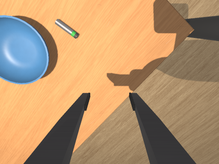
- Euclidean distance the bowl at (21, 51) to the spot at (120, 63): 19.9 centimetres
- depth offset the spot at (207, 120) relative to the battery at (66, 28): 96.6 centimetres
- depth reading for the spot at (17, 150): 37.2 centimetres
- the spot at (176, 88) distance to camera: 108.0 centimetres
- dist the spot at (144, 150) to the battery at (66, 28): 142.6 centimetres
- the spot at (17, 150) / the spot at (177, 106) distance: 114.3 centimetres
- spatial distance the spot at (207, 120) to the spot at (176, 88): 47.7 centimetres
